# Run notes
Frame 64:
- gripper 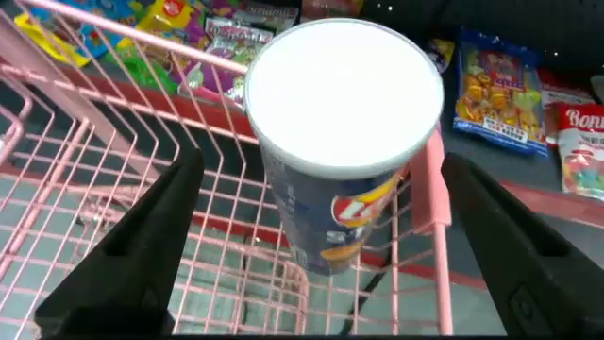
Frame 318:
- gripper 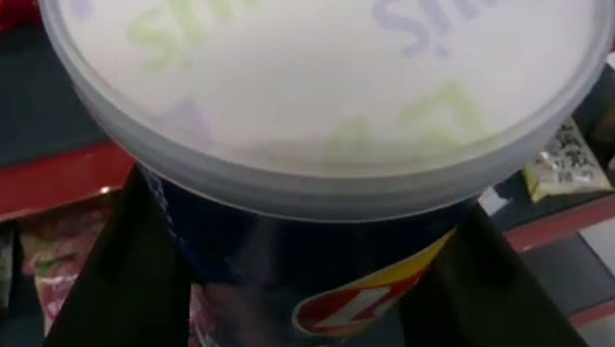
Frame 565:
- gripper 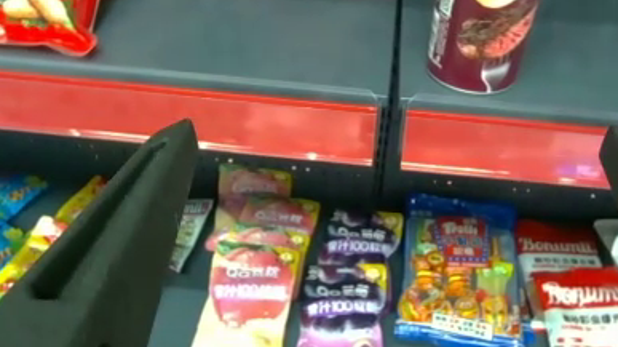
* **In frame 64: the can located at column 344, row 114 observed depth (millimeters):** 108
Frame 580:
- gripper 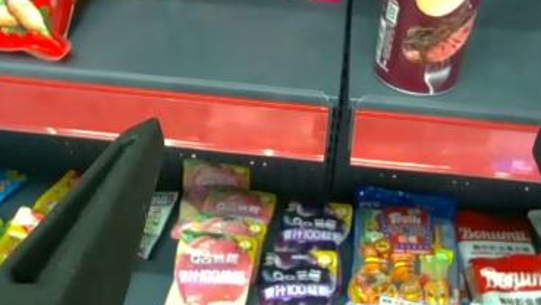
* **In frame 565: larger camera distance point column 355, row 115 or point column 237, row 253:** point column 237, row 253
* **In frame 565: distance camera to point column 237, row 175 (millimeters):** 807
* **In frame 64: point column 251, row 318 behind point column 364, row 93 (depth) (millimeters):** 674
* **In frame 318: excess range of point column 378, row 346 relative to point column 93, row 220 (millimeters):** 351
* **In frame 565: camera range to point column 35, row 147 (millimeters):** 832
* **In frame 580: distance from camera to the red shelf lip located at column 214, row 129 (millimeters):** 345
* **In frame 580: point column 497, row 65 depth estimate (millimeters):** 366
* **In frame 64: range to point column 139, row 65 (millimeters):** 452
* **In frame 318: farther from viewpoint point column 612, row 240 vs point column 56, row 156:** point column 612, row 240
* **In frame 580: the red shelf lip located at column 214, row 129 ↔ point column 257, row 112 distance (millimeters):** 34
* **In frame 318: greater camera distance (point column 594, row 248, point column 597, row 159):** point column 594, row 248
